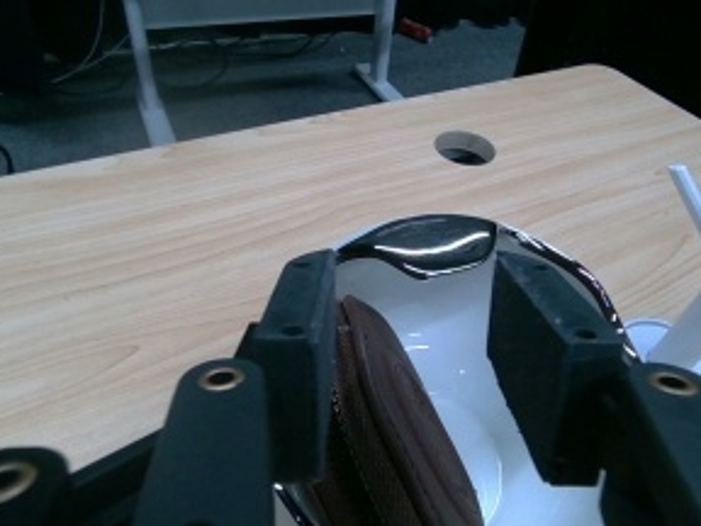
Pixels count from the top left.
(1) What's the z-distance of the point at 427,239 from the camera? Use a full sentence.
Solution: In camera coordinates, the point at 427,239 has a depth of 167 mm.
(2) Give me the depth of the point at 488,169. Use a full sentence.
Solution: The camera is separated from the point at 488,169 by 410 mm.
(3) What's the camera depth reading for the point at 458,37? Use a full sentence.
Solution: The camera is separated from the point at 458,37 by 2257 mm.
(4) How far is the point at 475,81 from me, looking through this camera? Use a full sentence.
Solution: The depth at the point at 475,81 is 1978 mm.
(5) Is the point at 62,110 less than 1000 mm from the camera? Answer yes or no.
Solution: No
(6) Given 800 mm, is the point at 303,171 nearer the camera than that? Answer yes or no.
Solution: Yes
